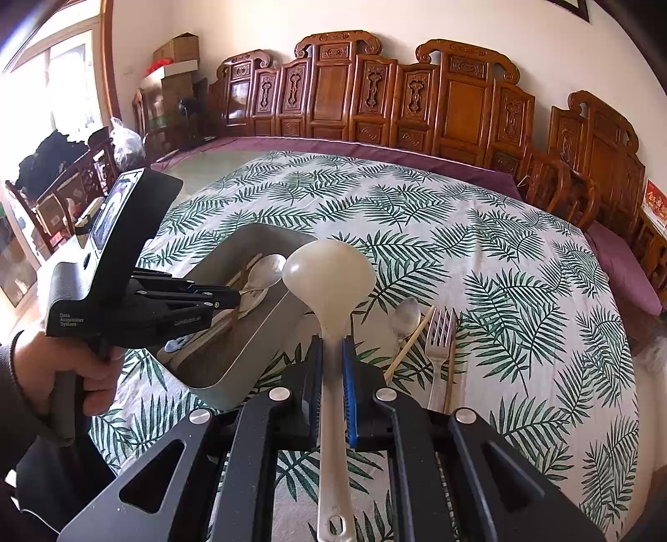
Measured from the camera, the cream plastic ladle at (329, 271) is 5.1 inches away.
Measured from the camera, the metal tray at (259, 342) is 8.0 inches away.
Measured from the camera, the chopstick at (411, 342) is 9.5 inches away.
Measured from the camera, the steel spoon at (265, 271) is 11.3 inches away.
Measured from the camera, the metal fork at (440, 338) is 9.8 inches away.
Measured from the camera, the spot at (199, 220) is 17.2 inches away.
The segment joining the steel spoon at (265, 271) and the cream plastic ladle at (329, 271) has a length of 6.8 inches.
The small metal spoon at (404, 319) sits 10.6 inches from the camera.
